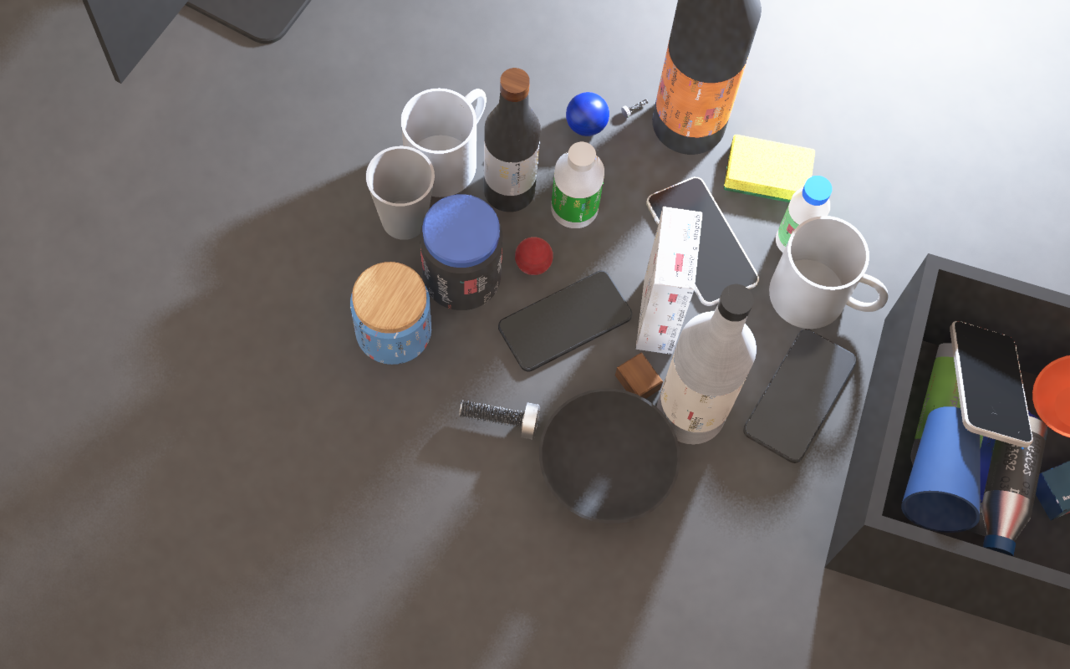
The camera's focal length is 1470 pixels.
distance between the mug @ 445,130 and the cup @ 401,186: 0.10m
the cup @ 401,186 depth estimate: 1.66m
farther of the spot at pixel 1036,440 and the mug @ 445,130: The mug @ 445,130
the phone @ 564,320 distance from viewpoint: 1.63m
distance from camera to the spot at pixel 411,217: 1.61m
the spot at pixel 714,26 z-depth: 1.50m
